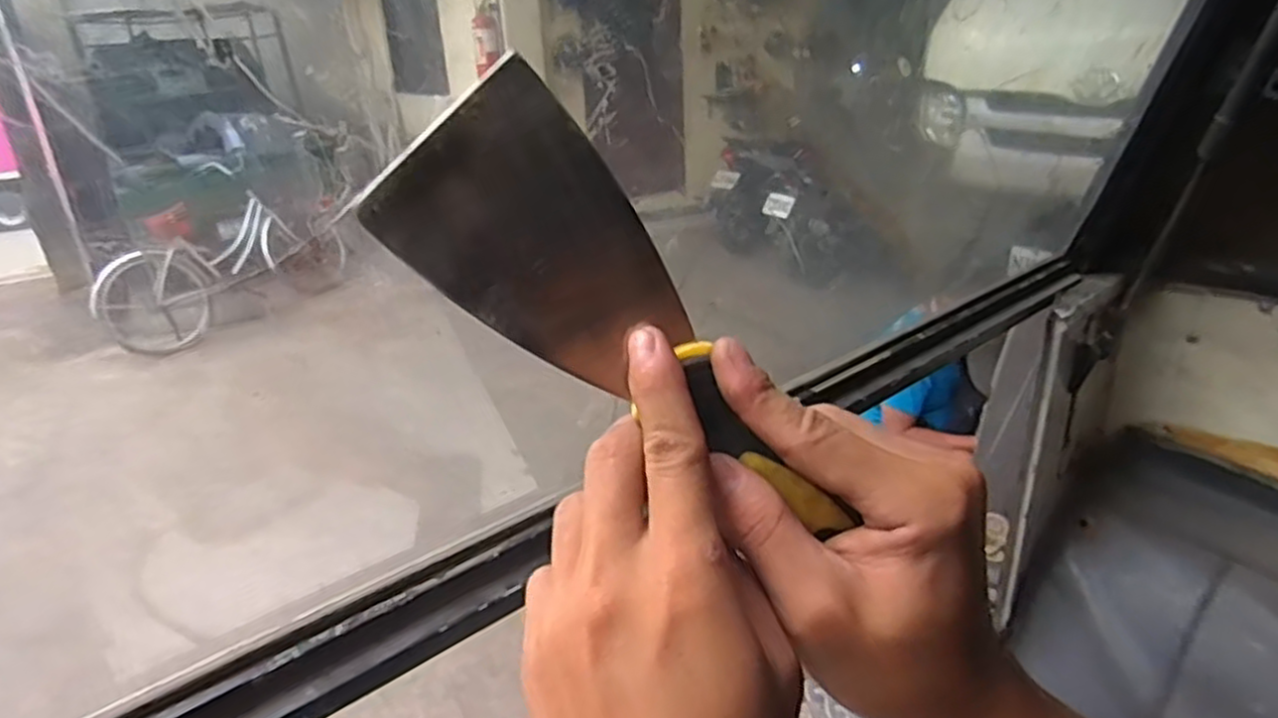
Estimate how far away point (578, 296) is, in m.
0.214
